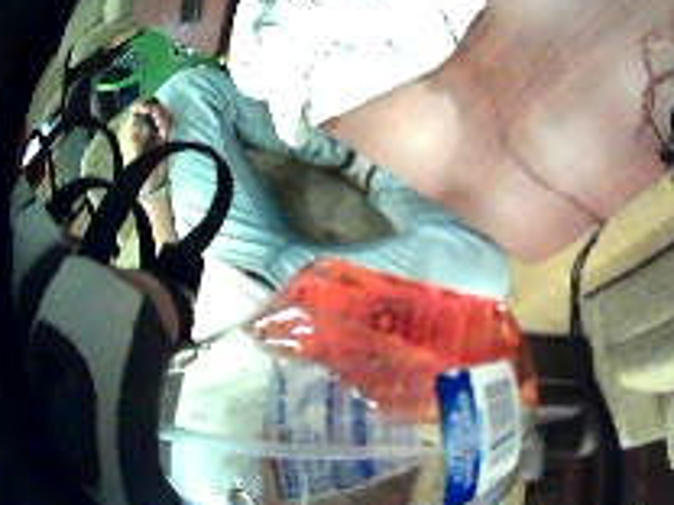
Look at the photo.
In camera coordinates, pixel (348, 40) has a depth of 20.1 cm.
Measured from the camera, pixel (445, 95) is 20.8 cm away.
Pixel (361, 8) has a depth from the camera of 16.7 cm.
